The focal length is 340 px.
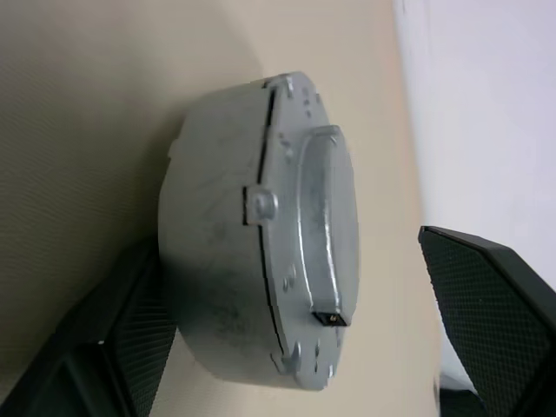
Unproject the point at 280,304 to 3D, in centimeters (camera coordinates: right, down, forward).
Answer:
(0.0, 1.8, 6.5)

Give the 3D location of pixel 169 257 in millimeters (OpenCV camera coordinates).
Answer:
(-23, 10, 72)

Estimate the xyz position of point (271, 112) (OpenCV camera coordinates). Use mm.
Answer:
(-1, -21, 74)

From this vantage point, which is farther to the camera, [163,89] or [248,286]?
[163,89]

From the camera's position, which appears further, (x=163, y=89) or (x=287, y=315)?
(x=163, y=89)

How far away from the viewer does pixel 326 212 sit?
0.245 ft

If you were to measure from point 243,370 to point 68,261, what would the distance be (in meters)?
0.046

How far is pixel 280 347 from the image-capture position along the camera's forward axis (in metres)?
0.070

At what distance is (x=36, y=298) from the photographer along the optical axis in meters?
0.068

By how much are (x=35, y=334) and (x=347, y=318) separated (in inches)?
2.68

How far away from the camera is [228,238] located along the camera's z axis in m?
0.065

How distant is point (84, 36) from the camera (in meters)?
0.079

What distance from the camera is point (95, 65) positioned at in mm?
80

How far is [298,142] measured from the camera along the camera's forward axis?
0.083 metres

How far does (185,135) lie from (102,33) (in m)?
0.034

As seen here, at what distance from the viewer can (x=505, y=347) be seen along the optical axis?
0.066 metres

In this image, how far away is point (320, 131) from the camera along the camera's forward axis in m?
0.088

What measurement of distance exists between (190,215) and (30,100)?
40 mm

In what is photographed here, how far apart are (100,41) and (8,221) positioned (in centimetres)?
4.7
